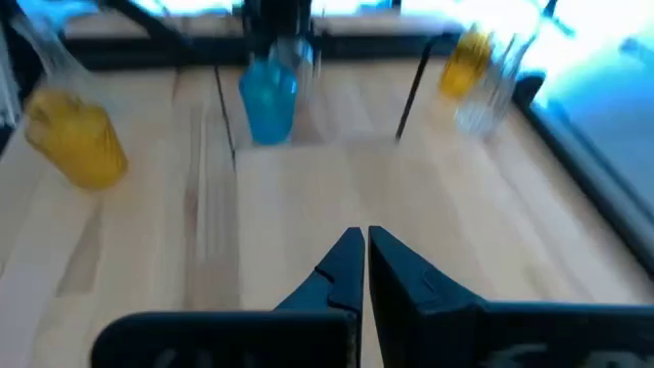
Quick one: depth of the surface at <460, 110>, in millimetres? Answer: 528 mm
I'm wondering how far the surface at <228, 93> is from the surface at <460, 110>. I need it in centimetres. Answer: 36.3 cm
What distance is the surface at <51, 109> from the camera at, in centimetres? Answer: 32.3 cm
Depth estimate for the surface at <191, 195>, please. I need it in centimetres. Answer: 39.2 cm
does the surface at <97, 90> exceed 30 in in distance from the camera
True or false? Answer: False
